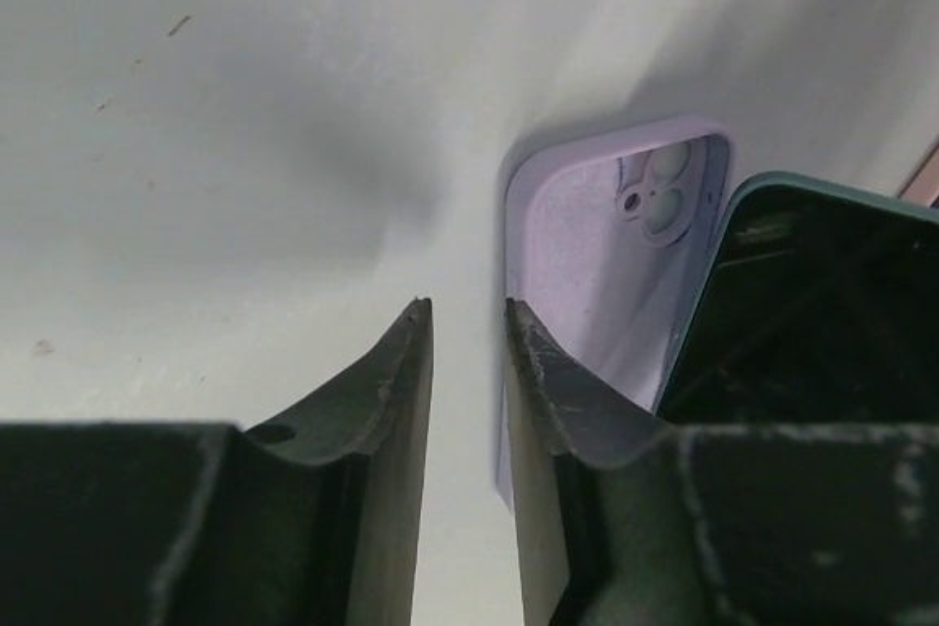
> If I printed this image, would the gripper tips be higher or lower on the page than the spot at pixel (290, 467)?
higher
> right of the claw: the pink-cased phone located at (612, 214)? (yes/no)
yes
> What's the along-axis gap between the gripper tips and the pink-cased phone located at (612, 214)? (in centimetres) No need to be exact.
~5 cm
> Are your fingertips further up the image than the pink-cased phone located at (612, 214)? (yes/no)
no
